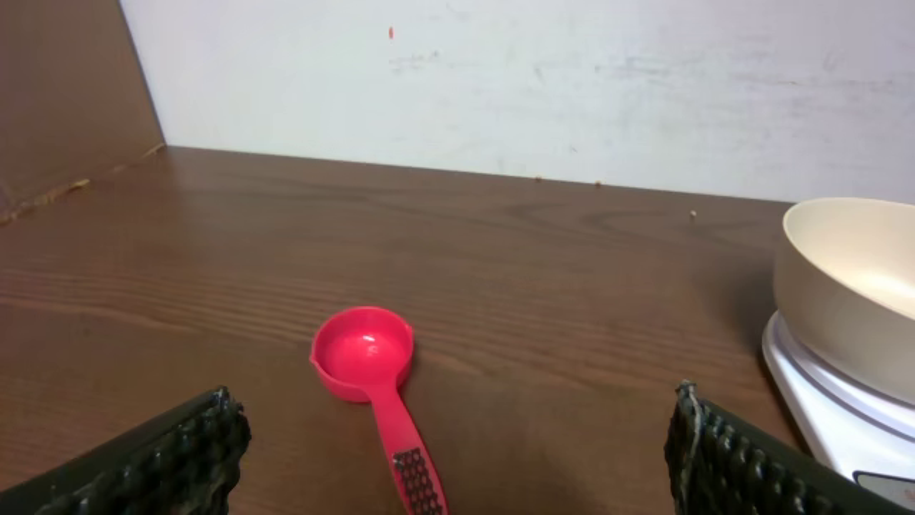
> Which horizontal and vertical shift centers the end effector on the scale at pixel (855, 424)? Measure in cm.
Right: 22.8 cm and down: 13.1 cm
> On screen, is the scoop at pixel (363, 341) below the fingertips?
No
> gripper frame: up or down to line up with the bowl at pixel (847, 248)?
Down
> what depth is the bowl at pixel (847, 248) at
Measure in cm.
34.3 cm
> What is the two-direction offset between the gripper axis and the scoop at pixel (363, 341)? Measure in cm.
Left: 6.8 cm and down: 12.3 cm
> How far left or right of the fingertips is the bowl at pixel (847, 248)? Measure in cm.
Right: 28.8 cm
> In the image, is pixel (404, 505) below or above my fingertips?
Below
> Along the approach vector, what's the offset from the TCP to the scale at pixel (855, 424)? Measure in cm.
12.6 cm
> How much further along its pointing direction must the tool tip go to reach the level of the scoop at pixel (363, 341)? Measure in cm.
19.5 cm
